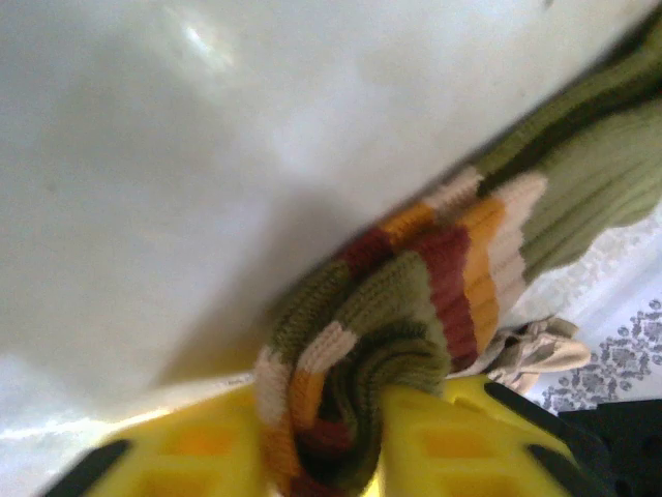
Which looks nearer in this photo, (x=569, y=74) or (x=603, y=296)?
(x=569, y=74)

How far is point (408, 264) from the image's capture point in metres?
0.07

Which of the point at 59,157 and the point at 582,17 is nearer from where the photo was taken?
the point at 59,157

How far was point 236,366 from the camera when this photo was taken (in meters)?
0.08

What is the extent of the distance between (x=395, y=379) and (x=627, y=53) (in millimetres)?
85

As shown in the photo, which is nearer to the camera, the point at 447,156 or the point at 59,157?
the point at 59,157

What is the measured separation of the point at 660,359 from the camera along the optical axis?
600 millimetres

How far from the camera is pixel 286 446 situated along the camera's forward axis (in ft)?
0.23

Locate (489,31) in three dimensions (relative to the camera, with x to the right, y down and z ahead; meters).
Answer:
(0.023, -0.031, 0.057)

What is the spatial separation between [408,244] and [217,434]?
4.7cm

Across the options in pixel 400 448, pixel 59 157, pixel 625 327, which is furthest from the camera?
pixel 625 327

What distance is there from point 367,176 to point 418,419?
4.3 centimetres

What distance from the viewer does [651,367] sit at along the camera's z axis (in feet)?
1.98

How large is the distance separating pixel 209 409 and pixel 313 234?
39 millimetres

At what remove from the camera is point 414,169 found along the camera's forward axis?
69mm

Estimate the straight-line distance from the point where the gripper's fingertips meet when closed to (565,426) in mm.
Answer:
79

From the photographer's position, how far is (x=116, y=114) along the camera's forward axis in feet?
0.12

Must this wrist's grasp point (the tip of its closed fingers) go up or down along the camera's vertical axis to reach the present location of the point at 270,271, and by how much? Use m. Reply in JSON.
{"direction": "up", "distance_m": 0.031}

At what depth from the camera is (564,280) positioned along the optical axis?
0.779 ft

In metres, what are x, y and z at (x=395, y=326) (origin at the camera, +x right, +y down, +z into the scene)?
(0.014, 0.015, 0.082)

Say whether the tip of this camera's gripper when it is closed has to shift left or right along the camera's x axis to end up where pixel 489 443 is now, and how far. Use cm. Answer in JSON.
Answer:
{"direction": "right", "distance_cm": 2.6}

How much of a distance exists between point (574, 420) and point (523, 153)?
12.0cm

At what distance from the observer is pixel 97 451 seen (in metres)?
0.06

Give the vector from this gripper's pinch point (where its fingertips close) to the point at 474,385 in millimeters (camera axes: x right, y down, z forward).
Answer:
(47, 9, 36)

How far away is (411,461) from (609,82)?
80mm

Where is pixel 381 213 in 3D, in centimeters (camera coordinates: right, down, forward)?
(1.0, -0.7, 7.2)

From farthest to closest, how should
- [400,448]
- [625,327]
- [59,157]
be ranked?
[625,327]
[400,448]
[59,157]
